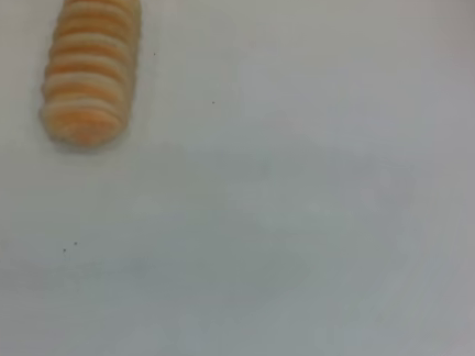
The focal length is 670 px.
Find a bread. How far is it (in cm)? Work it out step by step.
Location: (90, 66)
Edge pixels: (49, 54), (136, 69)
Apparent size = √((136 - 49)² + (69 - 54)²) = 88 px
Real size ≈ 6.3 cm
Distance = focal length · real size / apparent size = 670 · 6.3 / 88 = 48.0 cm
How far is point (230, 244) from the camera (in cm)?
46.1
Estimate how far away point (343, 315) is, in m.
0.442
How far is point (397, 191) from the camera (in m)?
0.484
